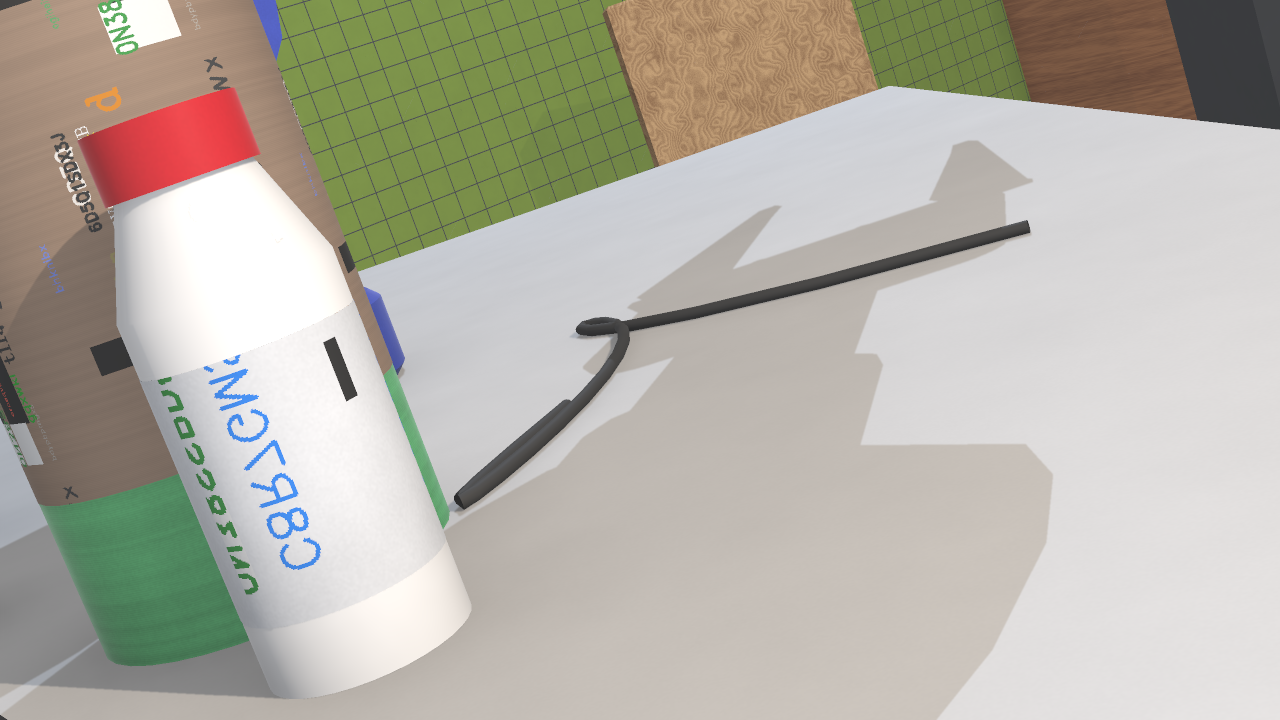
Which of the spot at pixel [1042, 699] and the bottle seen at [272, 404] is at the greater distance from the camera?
bottle seen at [272, 404]
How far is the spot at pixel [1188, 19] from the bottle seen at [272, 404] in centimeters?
276.1
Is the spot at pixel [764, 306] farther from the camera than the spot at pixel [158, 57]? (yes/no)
yes
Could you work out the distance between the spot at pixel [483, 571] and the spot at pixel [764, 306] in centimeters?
19.4
